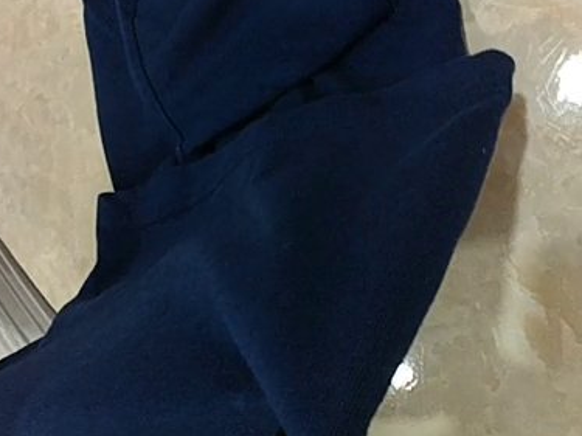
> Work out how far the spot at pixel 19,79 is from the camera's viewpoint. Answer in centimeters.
39.8
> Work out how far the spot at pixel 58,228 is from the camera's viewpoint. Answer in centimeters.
37.3
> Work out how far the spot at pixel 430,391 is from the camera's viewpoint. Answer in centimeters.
23.6
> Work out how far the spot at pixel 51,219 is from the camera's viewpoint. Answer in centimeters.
37.8
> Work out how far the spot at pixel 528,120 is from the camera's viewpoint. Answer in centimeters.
20.4
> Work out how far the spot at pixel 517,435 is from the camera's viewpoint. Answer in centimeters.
21.5
